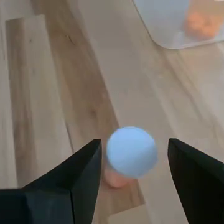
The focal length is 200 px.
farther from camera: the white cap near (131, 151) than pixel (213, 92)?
No.
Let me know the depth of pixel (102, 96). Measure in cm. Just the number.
18.5
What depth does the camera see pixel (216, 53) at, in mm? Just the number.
210
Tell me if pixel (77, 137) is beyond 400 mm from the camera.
No.
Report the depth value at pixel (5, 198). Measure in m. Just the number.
0.035
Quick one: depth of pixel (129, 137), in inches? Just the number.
4.0
